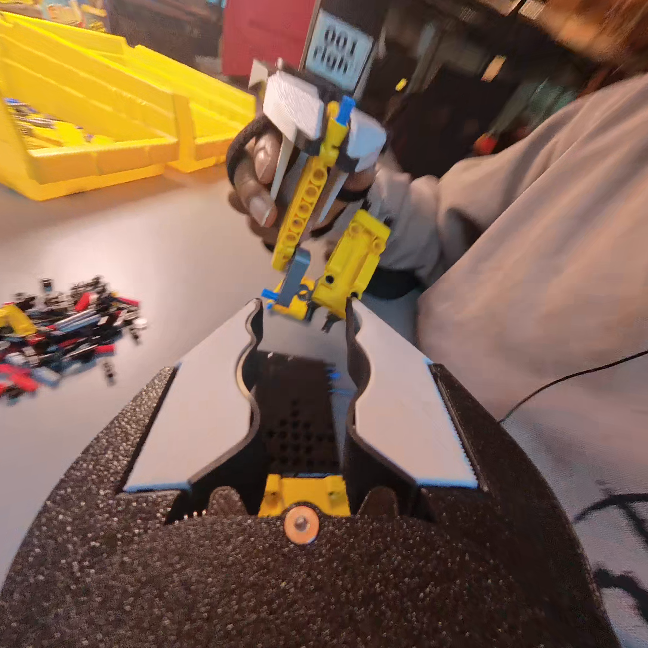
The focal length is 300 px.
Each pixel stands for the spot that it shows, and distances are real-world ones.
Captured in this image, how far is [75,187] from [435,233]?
0.423 m

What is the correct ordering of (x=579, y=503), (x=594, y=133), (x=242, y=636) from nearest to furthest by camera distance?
(x=242, y=636) → (x=579, y=503) → (x=594, y=133)

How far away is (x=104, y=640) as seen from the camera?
0.037m

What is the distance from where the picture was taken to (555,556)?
52 millimetres

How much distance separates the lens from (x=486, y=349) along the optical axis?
0.268 metres

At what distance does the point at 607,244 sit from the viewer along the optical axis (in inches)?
9.07

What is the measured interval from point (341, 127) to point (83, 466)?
13.4 cm

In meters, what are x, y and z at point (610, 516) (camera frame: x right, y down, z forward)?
(0.155, 0.105, 0.168)

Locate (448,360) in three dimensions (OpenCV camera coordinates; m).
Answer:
(0.117, 0.035, 0.292)

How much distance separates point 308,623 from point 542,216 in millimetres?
346

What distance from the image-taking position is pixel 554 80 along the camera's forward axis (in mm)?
5151

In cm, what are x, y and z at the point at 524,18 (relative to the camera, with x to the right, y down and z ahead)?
(294.9, -451.9, 479.3)

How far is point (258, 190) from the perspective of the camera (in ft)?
0.561

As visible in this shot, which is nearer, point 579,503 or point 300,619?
point 300,619

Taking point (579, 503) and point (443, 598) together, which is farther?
point (579, 503)

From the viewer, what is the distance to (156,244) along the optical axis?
12.43 inches

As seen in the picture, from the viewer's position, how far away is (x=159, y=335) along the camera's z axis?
233mm

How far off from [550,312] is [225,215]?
0.389 metres

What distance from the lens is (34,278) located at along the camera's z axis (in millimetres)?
229

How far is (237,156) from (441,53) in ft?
21.900

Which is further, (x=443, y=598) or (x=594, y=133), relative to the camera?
(x=594, y=133)

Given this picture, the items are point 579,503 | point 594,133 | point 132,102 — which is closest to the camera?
point 579,503

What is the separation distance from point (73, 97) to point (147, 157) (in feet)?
0.574
